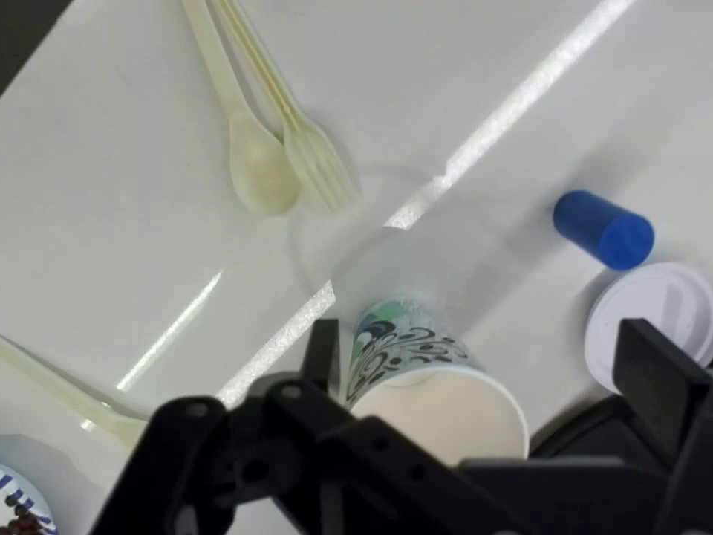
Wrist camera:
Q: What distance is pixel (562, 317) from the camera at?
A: 13.7 in
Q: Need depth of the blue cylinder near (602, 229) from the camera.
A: 10.6 in
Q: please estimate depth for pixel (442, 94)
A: 11.7 in
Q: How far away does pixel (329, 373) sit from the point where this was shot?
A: 5.1 in
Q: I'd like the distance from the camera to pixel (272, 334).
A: 13.4 in
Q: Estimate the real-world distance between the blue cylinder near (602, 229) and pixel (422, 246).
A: 4.0 in
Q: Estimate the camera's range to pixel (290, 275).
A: 12.9 in
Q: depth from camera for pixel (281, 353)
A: 13.6 in
